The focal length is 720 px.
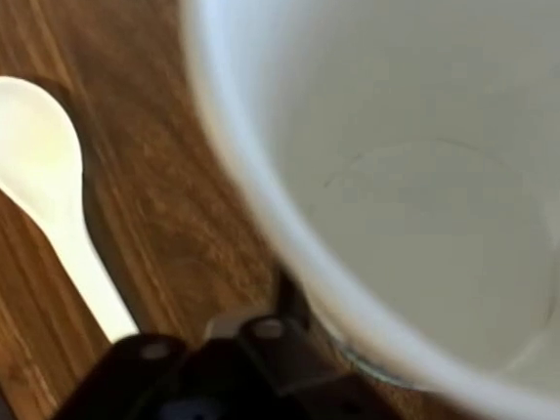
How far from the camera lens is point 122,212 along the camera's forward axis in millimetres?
255

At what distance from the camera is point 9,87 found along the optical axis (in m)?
0.230

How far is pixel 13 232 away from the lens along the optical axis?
0.862ft

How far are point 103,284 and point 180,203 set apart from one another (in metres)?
0.042

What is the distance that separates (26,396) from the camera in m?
0.292

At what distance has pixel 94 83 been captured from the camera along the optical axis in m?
0.237

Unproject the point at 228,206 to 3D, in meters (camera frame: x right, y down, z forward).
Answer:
(-0.018, -0.001, 0.249)

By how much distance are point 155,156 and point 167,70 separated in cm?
3.0

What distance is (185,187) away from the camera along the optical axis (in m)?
0.248

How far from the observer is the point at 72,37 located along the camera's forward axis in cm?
23.2

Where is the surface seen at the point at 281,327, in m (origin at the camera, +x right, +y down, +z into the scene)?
(0.000, 0.020, 0.124)

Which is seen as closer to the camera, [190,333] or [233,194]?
[233,194]

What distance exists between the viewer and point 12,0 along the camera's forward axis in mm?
229

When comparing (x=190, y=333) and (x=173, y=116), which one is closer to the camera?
(x=173, y=116)

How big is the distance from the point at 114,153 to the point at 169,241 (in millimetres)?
37

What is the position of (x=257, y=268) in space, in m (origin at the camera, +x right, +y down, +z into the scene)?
(-0.008, 0.021, 0.257)

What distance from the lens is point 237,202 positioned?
24.8cm

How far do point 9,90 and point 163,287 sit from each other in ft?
0.284

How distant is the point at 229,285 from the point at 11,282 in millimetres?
83

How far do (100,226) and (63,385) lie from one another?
0.244 ft
